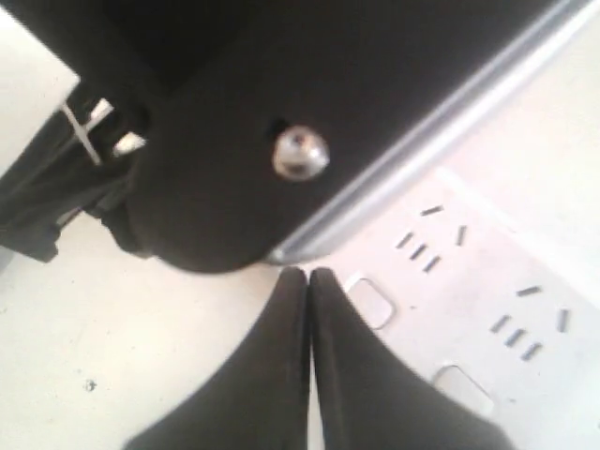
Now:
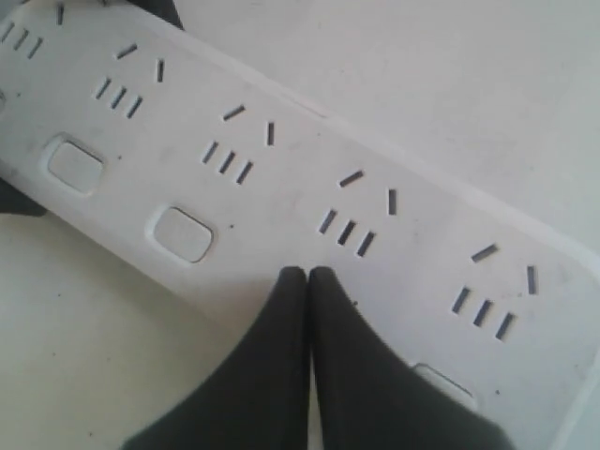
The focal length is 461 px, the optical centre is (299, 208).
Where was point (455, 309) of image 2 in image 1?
out of view
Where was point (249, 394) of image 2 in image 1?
on the gripper
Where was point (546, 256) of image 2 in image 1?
out of view
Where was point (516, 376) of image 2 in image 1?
out of view
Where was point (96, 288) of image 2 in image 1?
hidden
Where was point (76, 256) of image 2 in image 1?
hidden
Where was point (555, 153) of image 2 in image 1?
out of view
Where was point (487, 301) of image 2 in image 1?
out of view
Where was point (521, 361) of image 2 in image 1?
out of view
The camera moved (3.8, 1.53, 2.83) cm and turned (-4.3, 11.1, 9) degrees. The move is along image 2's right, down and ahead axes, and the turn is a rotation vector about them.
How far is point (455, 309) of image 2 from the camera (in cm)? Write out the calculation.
Same point in image 1: out of view, so can't triangulate
Depth by eye ≈ 11.8 cm
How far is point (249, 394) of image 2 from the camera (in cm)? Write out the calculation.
Same point in image 1: it moves with the camera, so can't triangulate
Depth by eye ≈ 7.3 cm
